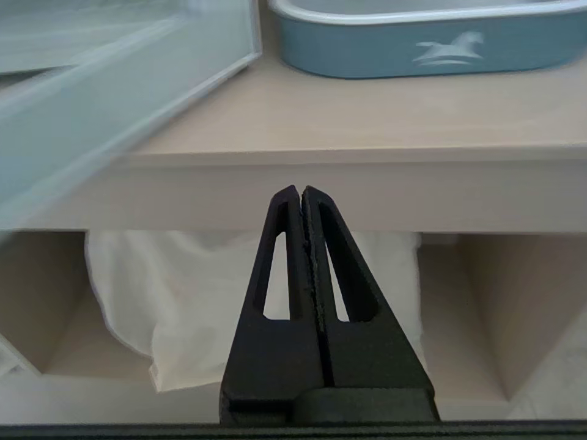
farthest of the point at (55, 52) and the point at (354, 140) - The point at (55, 52).
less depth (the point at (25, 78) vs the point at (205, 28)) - The point at (205, 28).
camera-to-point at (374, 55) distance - 38.7 cm.
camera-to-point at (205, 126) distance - 35.4 cm.
